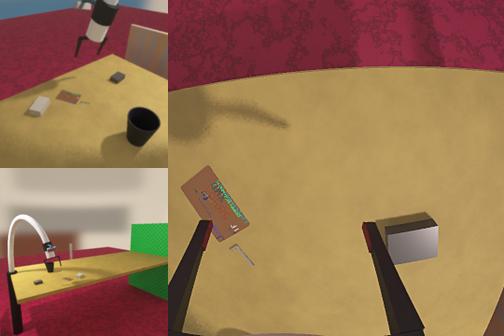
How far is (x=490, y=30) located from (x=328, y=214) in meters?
0.98

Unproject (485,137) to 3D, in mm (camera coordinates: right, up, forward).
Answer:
(170, 33, 260)

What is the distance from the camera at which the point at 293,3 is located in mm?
782

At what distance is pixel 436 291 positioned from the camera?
303mm

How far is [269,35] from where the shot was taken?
0.81 m

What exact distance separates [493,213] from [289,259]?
0.837 ft

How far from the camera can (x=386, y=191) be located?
0.901 ft

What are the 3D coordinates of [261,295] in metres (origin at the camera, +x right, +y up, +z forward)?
(-0.093, -0.172, 0.309)

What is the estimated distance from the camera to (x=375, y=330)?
319 mm

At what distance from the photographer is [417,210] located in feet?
0.91

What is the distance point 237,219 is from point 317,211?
0.09 meters

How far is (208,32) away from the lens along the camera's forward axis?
80.0 cm

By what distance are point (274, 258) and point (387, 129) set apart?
0.20m

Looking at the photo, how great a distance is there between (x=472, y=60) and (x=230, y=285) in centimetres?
99.2

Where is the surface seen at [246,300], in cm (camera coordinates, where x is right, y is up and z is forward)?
(-11.7, -18.6, 31.2)

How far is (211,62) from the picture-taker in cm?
82.7

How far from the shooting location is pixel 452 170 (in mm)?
268

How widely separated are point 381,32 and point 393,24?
54 mm
